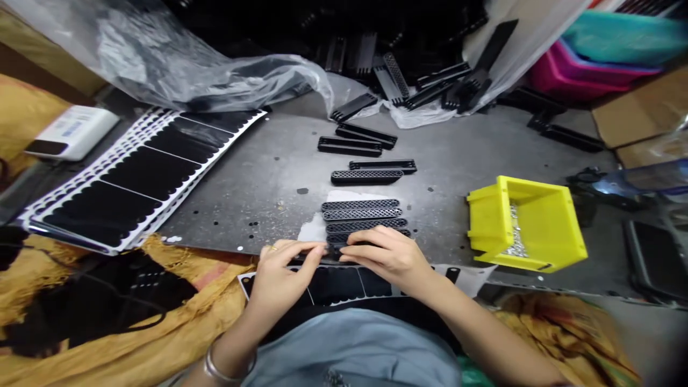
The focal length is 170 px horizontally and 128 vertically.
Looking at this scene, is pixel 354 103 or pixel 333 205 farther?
pixel 354 103

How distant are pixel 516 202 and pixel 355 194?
32.0 centimetres

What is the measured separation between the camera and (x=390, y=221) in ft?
0.925

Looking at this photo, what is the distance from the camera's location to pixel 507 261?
263 mm

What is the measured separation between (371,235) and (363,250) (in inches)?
1.05

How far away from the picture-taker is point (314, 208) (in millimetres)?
317

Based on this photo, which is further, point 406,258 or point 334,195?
point 334,195

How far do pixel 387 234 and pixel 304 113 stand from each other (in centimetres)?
39.4

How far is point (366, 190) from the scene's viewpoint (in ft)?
1.104

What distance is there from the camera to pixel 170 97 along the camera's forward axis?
30.6 cm

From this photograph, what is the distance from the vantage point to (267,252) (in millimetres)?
257

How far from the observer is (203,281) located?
0.323 m

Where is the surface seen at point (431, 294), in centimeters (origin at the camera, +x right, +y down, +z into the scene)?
(11.2, 15.7, 20.3)

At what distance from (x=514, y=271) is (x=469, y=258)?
86 mm

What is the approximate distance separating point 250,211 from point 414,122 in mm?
444

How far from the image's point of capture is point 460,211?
1.099 ft

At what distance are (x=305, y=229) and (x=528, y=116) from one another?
663 mm

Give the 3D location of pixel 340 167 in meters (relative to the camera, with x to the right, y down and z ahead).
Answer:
(0.005, -0.073, 0.348)

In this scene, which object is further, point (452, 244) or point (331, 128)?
point (331, 128)

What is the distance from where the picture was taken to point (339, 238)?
0.874ft

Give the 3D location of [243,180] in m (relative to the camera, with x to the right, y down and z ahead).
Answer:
(-0.183, -0.036, 0.330)

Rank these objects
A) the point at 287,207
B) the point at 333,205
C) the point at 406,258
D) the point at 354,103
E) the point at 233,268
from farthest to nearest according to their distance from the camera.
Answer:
the point at 354,103 → the point at 233,268 → the point at 287,207 → the point at 333,205 → the point at 406,258

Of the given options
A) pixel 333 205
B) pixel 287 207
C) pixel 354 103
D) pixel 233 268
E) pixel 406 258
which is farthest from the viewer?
pixel 354 103
